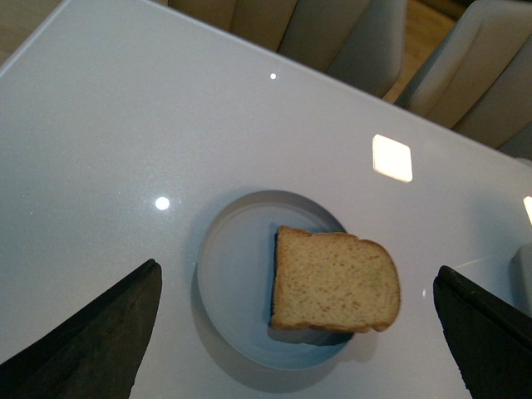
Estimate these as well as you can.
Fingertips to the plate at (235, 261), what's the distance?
About 10.6 inches.
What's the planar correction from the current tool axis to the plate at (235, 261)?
Left 1.6 inches and down 6.6 inches.
